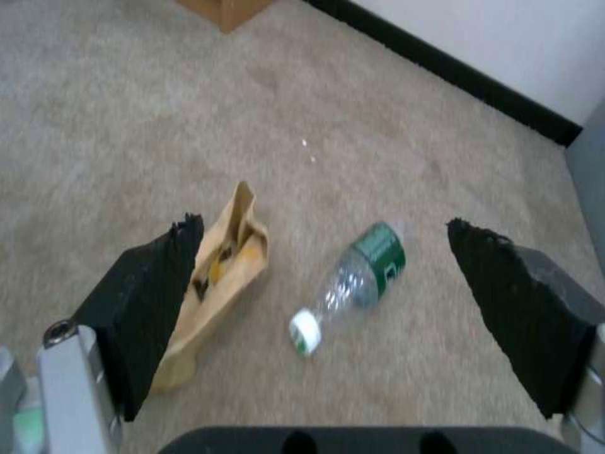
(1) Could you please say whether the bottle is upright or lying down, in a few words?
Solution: Lying on its side
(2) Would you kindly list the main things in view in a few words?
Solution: Bottle, tan packet, gripper fingers, carpet, wall
(3) need distance the surface at x=521, y=286 to the bottle at pixel x=353, y=278
Answer in cm.
Solution: 24.4
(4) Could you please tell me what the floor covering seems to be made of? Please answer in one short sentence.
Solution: It seems to be made of short-pile carpet fabric.
(5) From the camera, how far is the bottle at pixel x=353, y=278? Answer in cm.
Solution: 32.8
(6) is the surface at x=123, y=64 closer than 80 centimetres to the camera
Solution: yes
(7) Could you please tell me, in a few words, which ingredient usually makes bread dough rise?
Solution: Usually yeast
